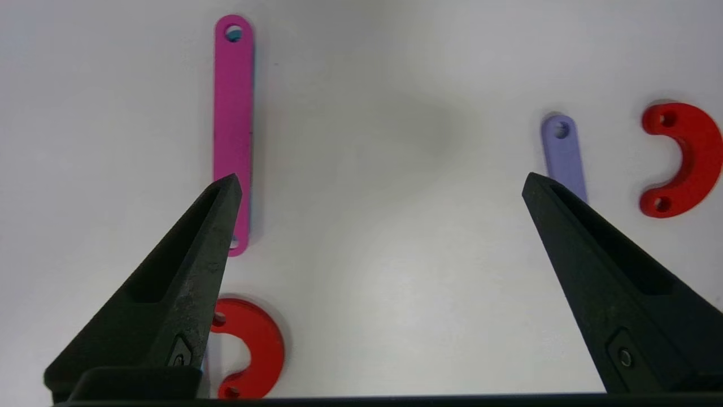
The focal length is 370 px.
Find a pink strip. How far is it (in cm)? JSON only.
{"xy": [234, 52], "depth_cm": 19.9}
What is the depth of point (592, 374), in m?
0.240
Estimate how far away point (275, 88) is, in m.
0.209
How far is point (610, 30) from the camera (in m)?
0.208
